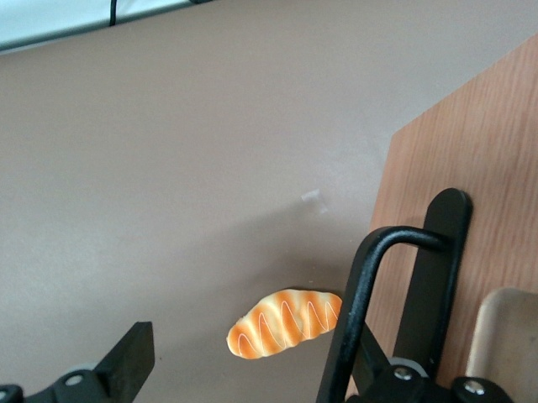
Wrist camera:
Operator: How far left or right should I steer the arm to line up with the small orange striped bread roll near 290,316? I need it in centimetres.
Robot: 3.3 centimetres to the right.
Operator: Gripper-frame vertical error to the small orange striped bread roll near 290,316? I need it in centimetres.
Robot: 9.6 centimetres down.
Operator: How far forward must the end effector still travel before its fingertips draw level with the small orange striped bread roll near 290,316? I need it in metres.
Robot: 0.172 metres.
